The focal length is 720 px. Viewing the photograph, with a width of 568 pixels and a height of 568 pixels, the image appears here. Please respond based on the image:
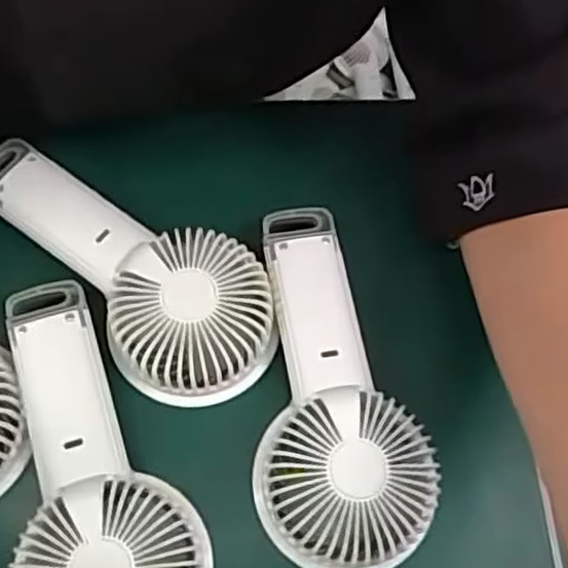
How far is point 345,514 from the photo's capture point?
12.73 inches

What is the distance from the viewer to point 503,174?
0.34 m

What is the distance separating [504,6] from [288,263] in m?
0.16

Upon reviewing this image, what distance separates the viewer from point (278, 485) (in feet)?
1.14

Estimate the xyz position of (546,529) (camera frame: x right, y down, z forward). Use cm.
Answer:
(13.4, 12.5, 36.3)

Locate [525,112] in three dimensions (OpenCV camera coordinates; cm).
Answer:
(10.9, -7.7, 32.3)

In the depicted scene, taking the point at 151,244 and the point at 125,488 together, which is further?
the point at 151,244

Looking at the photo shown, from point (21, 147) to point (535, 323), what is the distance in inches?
11.11

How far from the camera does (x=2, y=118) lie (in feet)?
1.15

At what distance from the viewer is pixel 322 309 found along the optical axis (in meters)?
0.36

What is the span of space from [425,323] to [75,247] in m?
0.19

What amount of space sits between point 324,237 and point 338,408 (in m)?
0.09

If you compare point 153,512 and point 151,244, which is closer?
point 153,512

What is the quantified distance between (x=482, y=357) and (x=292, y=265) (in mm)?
114

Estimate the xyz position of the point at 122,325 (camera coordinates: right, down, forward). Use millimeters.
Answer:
(-79, 20, 351)

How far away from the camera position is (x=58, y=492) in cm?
32.0

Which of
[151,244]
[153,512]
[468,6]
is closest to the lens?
[468,6]

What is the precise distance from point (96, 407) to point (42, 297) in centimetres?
6.8

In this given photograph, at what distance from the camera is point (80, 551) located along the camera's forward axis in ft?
1.00

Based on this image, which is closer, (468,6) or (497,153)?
(468,6)

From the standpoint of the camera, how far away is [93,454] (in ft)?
1.07

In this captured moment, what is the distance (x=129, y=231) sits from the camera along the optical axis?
0.37 meters

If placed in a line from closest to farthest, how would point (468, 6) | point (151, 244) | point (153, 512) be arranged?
1. point (468, 6)
2. point (153, 512)
3. point (151, 244)
